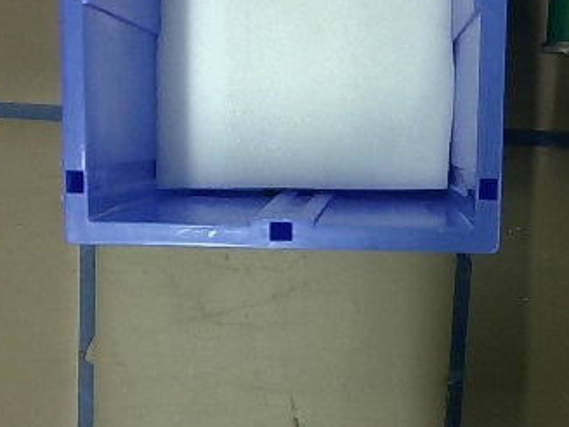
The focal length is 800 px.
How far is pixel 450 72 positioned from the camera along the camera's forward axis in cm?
45.0

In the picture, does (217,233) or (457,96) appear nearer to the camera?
(217,233)

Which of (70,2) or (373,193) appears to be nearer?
(70,2)

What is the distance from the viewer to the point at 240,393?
52.5cm

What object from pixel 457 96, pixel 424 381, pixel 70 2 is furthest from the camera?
pixel 424 381

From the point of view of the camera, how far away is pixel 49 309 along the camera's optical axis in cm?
53.5

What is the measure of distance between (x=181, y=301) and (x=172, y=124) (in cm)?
11.9

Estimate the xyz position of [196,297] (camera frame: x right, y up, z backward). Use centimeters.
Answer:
(-5.5, -5.4, -52.1)

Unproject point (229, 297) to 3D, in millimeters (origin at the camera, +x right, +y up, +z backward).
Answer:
(-34, -54, -518)

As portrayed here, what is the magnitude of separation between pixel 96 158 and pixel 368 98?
0.516ft

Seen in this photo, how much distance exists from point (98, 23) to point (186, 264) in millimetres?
181

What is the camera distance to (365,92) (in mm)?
457

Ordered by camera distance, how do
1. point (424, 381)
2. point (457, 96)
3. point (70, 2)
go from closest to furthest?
point (70, 2) < point (457, 96) < point (424, 381)

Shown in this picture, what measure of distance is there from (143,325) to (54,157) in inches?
4.72

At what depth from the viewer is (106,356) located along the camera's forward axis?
1.750 feet

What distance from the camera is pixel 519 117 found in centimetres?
48.2

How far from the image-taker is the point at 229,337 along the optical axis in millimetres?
521

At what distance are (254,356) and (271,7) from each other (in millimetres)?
218

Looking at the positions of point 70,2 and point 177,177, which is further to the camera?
point 177,177

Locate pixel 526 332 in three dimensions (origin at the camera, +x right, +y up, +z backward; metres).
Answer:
(0.153, -0.076, -0.496)

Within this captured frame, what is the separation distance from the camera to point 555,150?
48.1cm

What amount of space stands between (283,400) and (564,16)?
29.1 cm

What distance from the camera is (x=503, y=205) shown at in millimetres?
489
